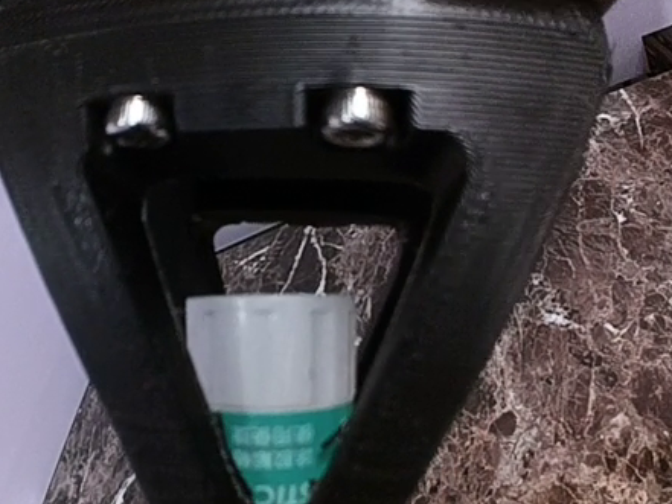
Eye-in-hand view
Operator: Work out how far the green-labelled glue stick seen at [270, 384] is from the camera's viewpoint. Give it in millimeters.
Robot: I'd estimate 59 mm.
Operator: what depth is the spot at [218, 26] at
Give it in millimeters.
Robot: The camera is 42 mm from the spot at [218, 26].
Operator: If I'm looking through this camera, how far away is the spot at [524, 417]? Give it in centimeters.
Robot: Estimated at 27.8 cm.
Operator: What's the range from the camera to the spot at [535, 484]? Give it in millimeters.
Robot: Looks like 246 mm.
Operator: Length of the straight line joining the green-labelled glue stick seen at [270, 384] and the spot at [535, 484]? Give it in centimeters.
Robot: Just about 24.4 cm.
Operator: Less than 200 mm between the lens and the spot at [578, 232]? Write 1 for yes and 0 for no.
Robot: 0
